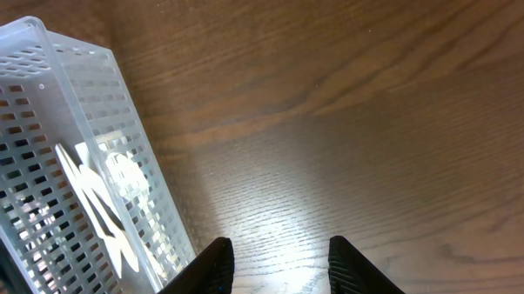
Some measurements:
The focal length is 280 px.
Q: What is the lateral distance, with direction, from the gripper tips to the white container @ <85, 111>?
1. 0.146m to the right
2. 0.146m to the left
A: 2
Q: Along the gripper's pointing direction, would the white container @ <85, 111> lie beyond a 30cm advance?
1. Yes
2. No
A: 2
